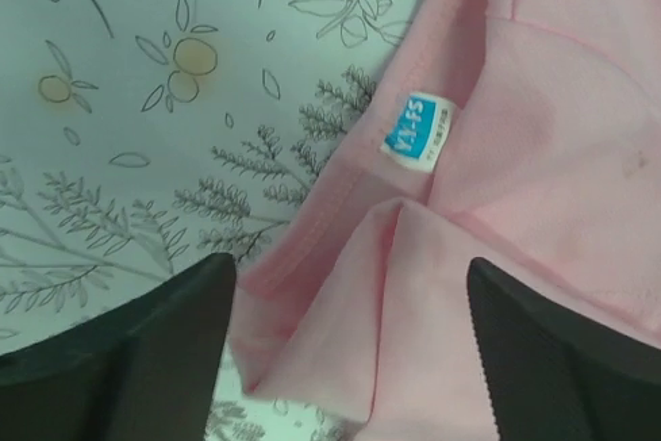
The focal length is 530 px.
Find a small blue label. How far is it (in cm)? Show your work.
Position in the image: (417, 130)
Opposite edges: (404, 165), (434, 95)
Size in pixels = sqrt((434 - 404)**2 + (165 - 95)**2) = 76 px
True size ~ 2.5 cm
Depth = focal length * true size / size in pixels = 530 * 2.5 / 76 = 17.4 cm
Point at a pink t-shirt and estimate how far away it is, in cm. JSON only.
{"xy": [606, 79], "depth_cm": 18.2}
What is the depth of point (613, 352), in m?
0.080
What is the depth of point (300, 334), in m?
0.192
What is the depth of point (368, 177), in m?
0.184
